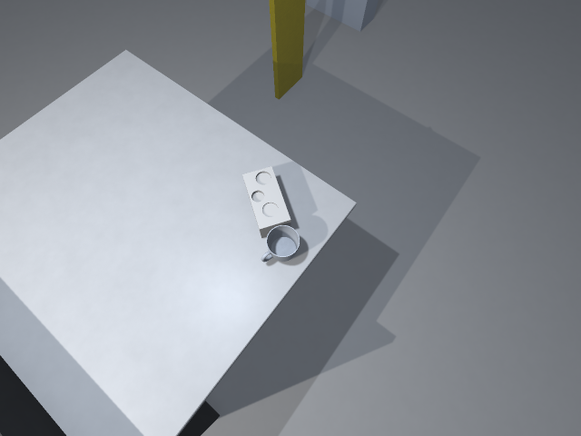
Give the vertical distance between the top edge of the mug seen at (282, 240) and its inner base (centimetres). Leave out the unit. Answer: 7.0
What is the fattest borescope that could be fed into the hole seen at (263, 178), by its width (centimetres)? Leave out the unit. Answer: 4.4
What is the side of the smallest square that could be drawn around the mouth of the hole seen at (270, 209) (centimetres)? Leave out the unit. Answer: 4.4
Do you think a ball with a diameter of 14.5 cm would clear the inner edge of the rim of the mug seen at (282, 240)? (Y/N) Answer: N
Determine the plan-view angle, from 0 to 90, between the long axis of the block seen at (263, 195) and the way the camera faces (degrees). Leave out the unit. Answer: 18
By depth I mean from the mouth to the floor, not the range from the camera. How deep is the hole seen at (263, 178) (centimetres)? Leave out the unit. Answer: 0.8
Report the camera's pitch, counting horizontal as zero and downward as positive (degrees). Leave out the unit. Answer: 67
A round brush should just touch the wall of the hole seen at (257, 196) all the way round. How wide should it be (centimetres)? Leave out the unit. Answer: 3.6
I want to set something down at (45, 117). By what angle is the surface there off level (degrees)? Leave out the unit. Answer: 0
